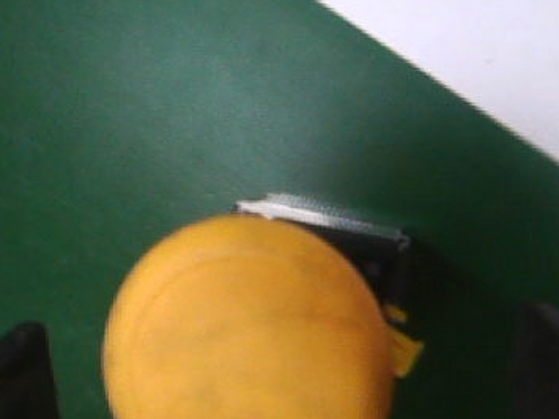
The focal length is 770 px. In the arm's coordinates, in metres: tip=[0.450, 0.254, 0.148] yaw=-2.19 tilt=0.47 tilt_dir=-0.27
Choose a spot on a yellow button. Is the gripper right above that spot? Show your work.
Yellow button: pixel (246, 363)
Going straight down, the gripper lands at: (295, 376)
Gap right in the picture: about -0.003 m
Gap up in the picture: about 0.005 m
Picture right, in the arm's axes = (cos(yaw), sin(yaw)) = (cos(-2.19), sin(-2.19)) = (-0.580, -0.814)
Picture up, in the arm's axes = (-sin(yaw), cos(yaw)) = (0.814, -0.580)
Move = gap right * picture right + gap up * picture up = -0.003 * (-0.580, -0.814) + 0.005 * (0.814, -0.580) = (0.006, 0.000) m
New position = tip + move = (0.450, 0.254) + (0.006, 0.000) = (0.456, 0.254) m
Length of the move = sqrt(0.006^2 + 0.000^2) = 0.006 m
Lined up (within 0.02 m)? 0.006 < 0.02, so yes
